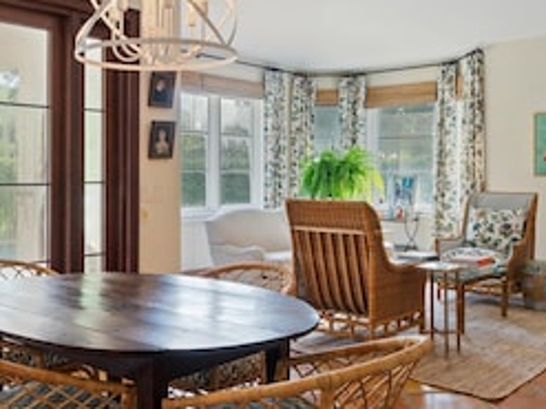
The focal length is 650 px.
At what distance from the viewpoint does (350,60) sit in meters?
7.65

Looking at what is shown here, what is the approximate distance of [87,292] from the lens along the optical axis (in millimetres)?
2334

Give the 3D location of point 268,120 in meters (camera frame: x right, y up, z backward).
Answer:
(-0.09, 1.01, -7.71)

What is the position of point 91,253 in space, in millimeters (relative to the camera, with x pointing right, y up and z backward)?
(-1146, -302, -3941)

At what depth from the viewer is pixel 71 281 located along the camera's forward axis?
8.44 ft

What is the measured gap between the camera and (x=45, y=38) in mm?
3691

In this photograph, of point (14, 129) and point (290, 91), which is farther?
point (290, 91)

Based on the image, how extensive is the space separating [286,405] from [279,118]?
6089mm

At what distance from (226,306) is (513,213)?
4.55m

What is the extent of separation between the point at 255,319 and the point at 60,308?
2.11 ft

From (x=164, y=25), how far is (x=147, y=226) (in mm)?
2216

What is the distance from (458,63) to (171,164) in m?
4.24

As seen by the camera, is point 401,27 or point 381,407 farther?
point 401,27

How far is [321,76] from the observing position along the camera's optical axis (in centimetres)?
828

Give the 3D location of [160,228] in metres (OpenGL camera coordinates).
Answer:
(-0.77, -0.16, -4.29)

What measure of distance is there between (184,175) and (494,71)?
3402 millimetres

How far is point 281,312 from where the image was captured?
2.10 metres

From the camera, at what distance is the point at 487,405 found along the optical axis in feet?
11.5

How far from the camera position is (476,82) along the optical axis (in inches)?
277

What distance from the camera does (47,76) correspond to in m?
3.70

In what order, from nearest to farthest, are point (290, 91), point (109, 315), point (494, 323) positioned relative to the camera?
point (109, 315), point (494, 323), point (290, 91)

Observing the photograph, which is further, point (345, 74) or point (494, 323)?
point (345, 74)

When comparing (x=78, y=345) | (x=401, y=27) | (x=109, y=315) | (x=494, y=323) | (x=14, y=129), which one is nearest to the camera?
(x=78, y=345)
